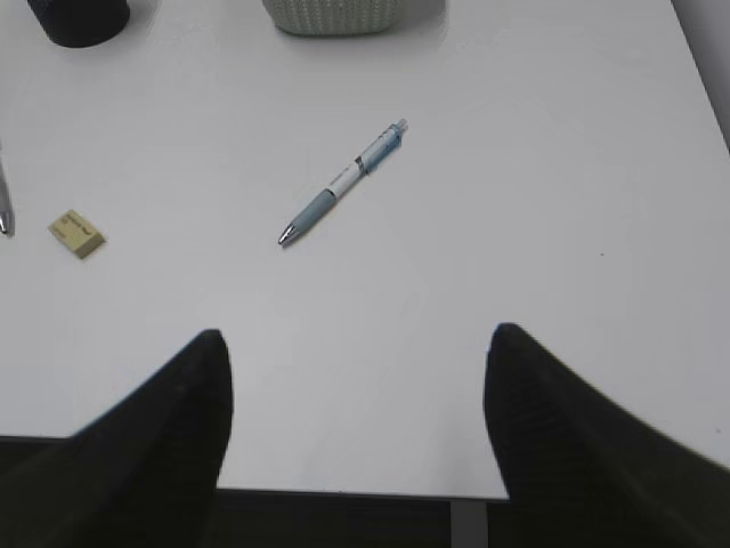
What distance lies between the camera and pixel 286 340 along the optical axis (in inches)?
13.92

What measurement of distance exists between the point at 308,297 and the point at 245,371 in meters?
0.06

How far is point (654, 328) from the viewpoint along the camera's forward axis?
353mm

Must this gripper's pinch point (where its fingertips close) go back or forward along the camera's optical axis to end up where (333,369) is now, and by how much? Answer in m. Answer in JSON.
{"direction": "forward", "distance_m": 0.222}

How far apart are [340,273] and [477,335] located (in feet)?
0.32

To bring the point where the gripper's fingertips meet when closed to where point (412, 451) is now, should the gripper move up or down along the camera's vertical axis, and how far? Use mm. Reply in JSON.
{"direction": "down", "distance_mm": 87}

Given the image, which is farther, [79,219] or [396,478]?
[79,219]

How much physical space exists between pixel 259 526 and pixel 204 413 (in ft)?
0.83

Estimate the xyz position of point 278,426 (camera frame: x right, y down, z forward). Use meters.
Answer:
(-0.052, 0.101, 0.327)

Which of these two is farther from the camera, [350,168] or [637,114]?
[637,114]

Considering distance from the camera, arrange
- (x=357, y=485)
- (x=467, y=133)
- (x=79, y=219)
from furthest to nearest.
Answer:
(x=467, y=133), (x=79, y=219), (x=357, y=485)

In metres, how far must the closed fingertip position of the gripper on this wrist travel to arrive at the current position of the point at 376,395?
0.22

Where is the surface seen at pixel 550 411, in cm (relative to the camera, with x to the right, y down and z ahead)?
(2.8, 2.5, 8.7)

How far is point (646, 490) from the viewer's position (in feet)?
0.21

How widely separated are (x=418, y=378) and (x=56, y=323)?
0.769ft

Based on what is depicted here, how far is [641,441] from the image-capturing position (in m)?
0.08

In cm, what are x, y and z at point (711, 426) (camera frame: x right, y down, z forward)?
(19.7, 9.9, 32.3)

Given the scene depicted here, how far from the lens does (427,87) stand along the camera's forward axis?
0.47 meters

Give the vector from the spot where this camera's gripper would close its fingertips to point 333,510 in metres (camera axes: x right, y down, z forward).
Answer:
(-0.018, 0.119, 0.195)

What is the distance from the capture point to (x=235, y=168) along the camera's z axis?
426 mm

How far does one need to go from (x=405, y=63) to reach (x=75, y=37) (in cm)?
28.7

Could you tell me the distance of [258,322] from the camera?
1.182 ft

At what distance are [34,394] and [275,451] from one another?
6.00 inches

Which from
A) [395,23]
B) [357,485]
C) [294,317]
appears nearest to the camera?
[357,485]

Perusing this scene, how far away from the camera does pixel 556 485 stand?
8.6 cm

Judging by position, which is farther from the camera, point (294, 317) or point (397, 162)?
point (397, 162)

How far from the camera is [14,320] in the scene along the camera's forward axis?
1.200 ft
